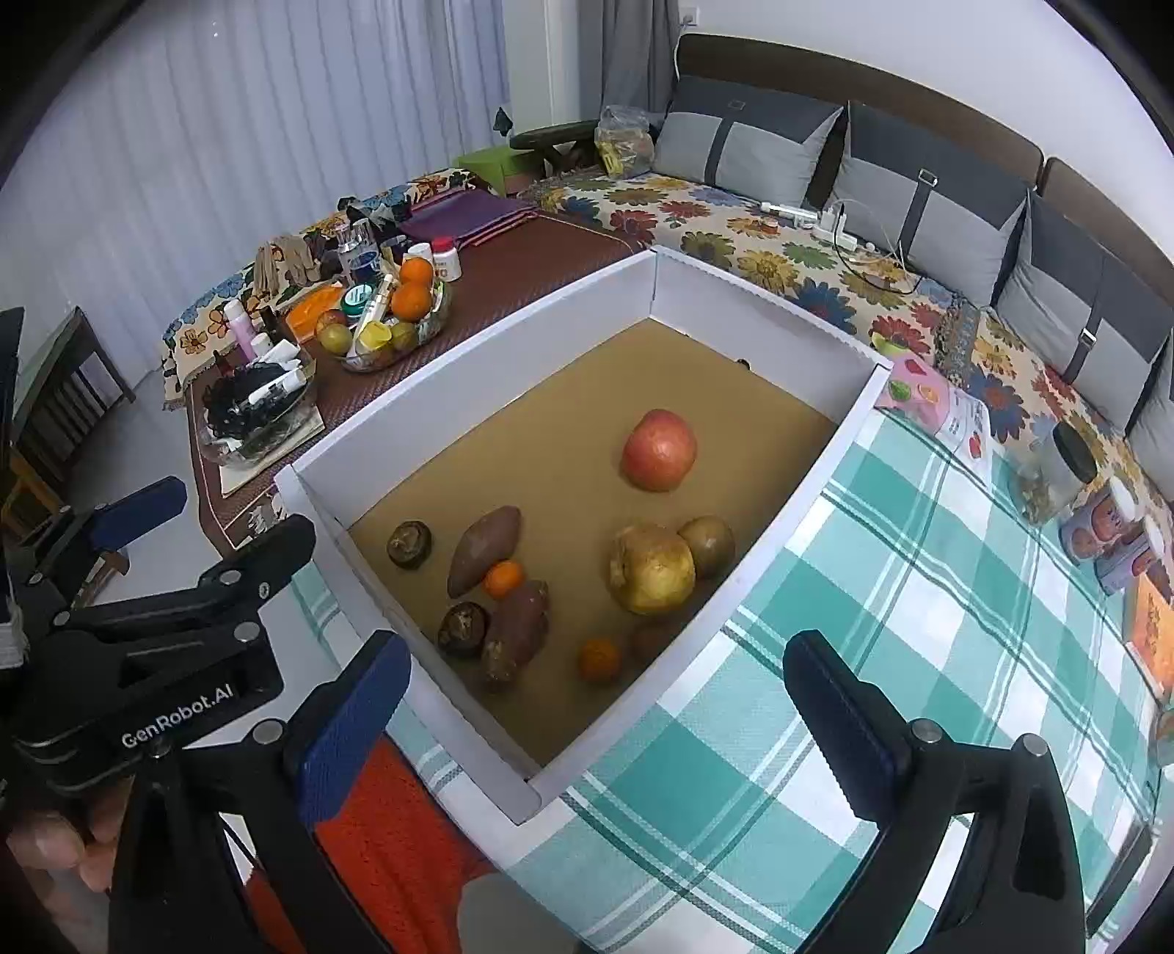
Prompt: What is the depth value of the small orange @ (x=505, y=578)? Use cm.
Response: about 34 centimetres

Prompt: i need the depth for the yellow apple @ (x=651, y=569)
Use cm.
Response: about 30 centimetres

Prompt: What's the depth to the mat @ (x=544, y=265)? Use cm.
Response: about 82 centimetres

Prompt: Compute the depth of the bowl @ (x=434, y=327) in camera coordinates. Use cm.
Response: about 66 centimetres

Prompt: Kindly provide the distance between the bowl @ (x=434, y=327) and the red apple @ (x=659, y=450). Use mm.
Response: about 493 millimetres

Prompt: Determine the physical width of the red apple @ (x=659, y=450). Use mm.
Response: about 59 millimetres

